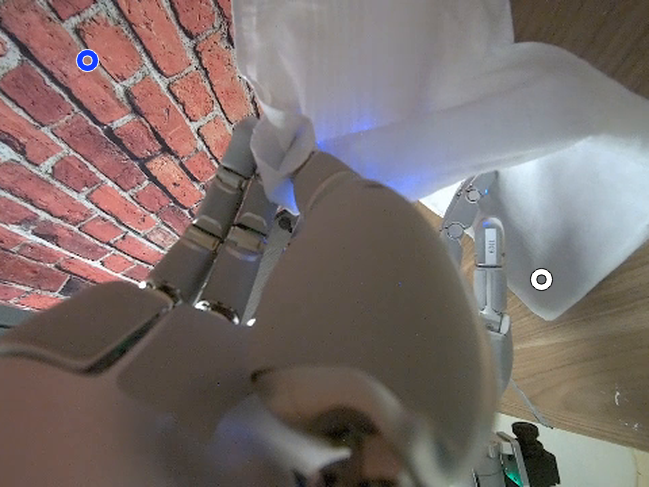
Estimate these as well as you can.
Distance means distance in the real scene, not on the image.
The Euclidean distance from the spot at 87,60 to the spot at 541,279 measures 64 cm.
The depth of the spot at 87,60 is 43 cm.
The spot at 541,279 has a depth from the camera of 29 cm.
